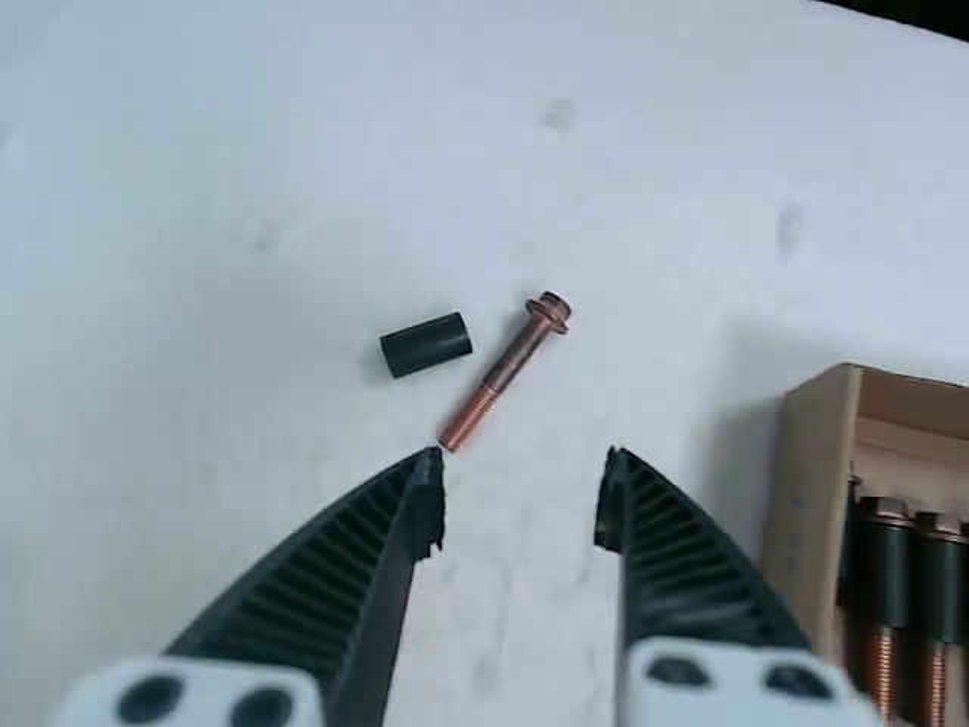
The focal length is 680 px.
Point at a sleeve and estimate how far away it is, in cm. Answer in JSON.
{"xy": [421, 346], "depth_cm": 26.6}
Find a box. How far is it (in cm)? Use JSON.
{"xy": [818, 471], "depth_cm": 22.8}
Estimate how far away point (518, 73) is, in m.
0.313
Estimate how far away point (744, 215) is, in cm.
29.0
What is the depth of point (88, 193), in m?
0.301
